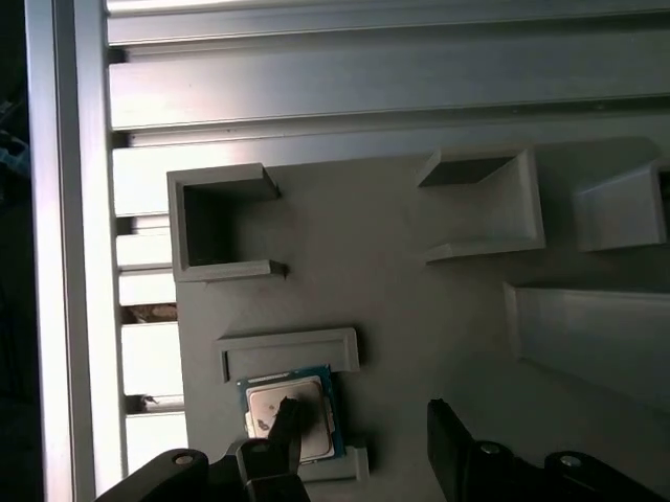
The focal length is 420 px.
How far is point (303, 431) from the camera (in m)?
0.163
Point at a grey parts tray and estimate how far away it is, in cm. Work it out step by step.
Pixel: (620, 211)
Endpoints: (620, 175), (628, 246)
Size in the image = sqrt((628 - 620)^2 + (246 - 175)^2) = 71 px
Real size ≈ 2.7 cm
Distance = focal length * real size / size in the image = 420 * 2.7 / 71 = 16.0 cm
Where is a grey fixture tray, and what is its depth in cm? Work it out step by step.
Pixel: (500, 175)
Endpoints: (472, 150), (485, 253)
Size in the image = sqrt((485 - 472)^2 + (253 - 150)^2) = 104 px
Real size ≈ 3.6 cm
Distance = focal length * real size / size in the image = 420 * 3.6 / 104 = 14.5 cm
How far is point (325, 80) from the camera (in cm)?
19.0
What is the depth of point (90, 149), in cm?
18.8
